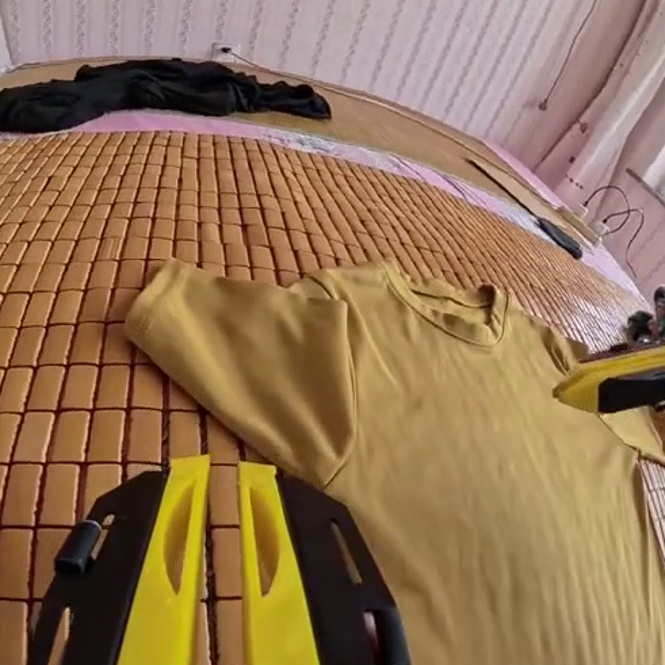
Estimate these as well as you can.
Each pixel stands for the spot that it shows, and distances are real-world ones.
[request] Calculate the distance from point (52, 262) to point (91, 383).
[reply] around 181 millimeters
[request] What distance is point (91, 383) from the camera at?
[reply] around 255 millimeters
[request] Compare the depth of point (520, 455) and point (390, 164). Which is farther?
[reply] point (390, 164)
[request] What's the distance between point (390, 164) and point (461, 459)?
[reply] around 784 millimeters
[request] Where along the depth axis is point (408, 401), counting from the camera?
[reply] around 365 millimeters
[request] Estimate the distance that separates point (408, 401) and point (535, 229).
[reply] around 992 millimeters
